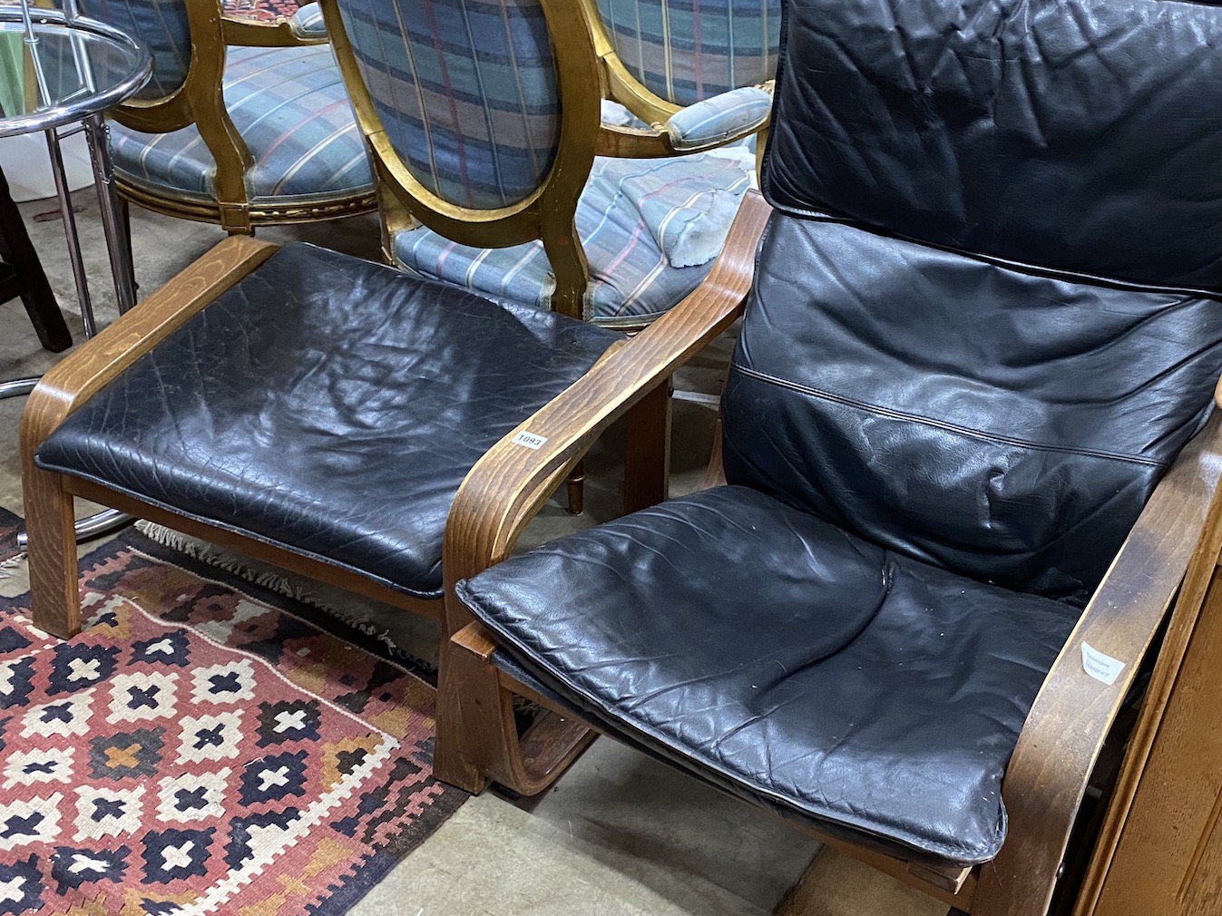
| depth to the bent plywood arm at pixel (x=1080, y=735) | 69.5 inches |
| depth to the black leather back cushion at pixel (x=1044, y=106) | 78.4 inches |
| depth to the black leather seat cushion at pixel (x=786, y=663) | 76.4 inches |
